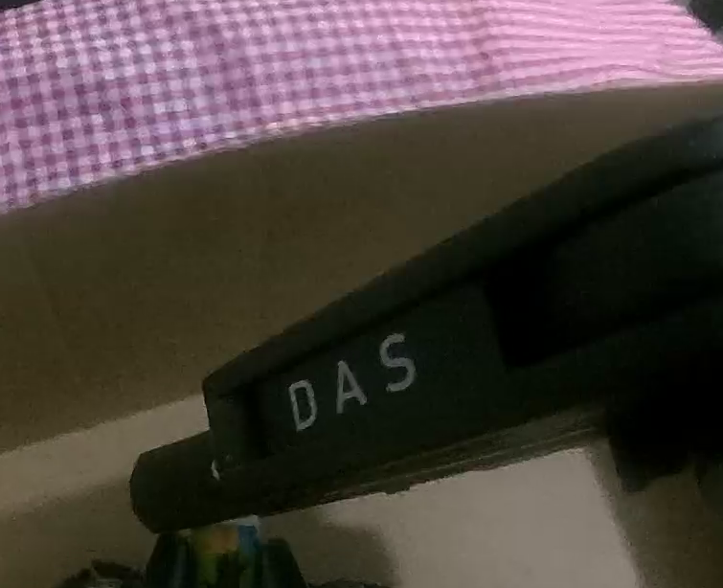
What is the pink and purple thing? A piece of cloth
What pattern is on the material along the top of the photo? Small checks
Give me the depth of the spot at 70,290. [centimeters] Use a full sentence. From the viewpoint of this photo, the spot at 70,290 is 17.3 cm away.
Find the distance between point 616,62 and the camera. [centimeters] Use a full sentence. In this image, the depth of point 616,62 is roughly 37.5 cm.
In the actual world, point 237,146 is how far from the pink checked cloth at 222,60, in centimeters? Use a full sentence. In the real scene, point 237,146 and the pink checked cloth at 222,60 are separated by 17.5 cm, point to point.
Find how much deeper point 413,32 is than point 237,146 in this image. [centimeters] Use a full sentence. From the viewpoint, point 413,32 is farther than point 237,146 by approximately 18.8 cm.
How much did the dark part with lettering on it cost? Can't tell from the photo
